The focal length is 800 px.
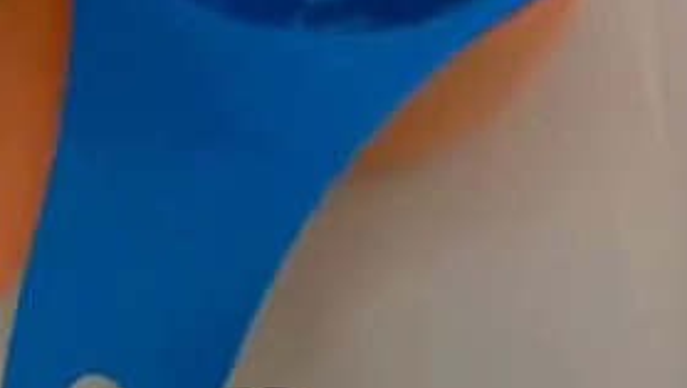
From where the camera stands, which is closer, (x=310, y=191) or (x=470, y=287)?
(x=310, y=191)

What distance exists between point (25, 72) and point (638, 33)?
4.48 inches

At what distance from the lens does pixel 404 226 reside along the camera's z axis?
15.7 cm

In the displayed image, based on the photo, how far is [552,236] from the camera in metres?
0.156

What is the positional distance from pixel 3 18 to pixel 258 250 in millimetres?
51

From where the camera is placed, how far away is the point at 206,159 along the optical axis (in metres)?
0.101

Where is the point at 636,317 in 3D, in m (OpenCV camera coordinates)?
(0.050, 0.022, 0.151)

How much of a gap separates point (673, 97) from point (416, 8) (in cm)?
4.9

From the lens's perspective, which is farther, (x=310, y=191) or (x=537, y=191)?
(x=537, y=191)

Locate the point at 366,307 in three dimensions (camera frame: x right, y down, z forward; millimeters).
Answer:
(4, 21, 152)

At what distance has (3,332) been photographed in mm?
151

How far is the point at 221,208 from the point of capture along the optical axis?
0.101 metres

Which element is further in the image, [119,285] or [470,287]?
[470,287]

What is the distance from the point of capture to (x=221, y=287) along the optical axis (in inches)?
3.97

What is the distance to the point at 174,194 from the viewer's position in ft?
0.331

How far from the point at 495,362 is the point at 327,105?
69 millimetres

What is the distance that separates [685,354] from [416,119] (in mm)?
63

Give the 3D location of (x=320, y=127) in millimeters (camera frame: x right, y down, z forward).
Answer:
(-3, -8, 102)

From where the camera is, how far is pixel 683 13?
0.550ft

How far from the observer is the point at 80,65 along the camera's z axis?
10.2 centimetres

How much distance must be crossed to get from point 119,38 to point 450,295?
3.14 inches
